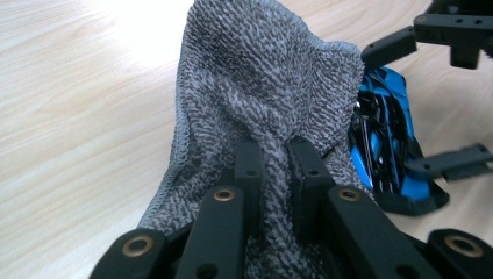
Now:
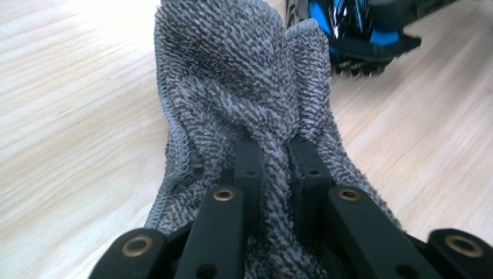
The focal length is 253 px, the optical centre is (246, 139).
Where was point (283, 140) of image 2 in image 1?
moved
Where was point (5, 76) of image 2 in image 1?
[81, 200]
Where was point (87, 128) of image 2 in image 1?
hidden
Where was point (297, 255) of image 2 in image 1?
moved
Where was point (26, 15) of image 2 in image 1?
[99, 134]
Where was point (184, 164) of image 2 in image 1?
moved
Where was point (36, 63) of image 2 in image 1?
[107, 186]
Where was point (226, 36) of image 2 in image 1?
moved
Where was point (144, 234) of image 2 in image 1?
on the gripper
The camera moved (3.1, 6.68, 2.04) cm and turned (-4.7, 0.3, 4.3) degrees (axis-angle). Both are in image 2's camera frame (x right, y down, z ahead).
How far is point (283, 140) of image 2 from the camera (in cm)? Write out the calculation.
Match in image 1: it moved, so can't triangulate
Depth by eye ≈ 8.9 cm
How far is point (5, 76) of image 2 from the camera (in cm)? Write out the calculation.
Match in image 1: (81, 200)
Lens distortion: small
Without the rotation = (81, 200) rotated by (4.7, -0.3, -4.3) degrees = (86, 191)
Disparity in y = 191 - 76 = 115 px
Pixels from centre = 191 - 139 = 52 px
Depth = (focal length * move down - pixels from centre * move ahead) / disparity = (253 * 6.68 - 52 * 2.04) / 115 = (1690.04 - 106.08) / 115 = 1583.96 / 115 = 13.8 cm
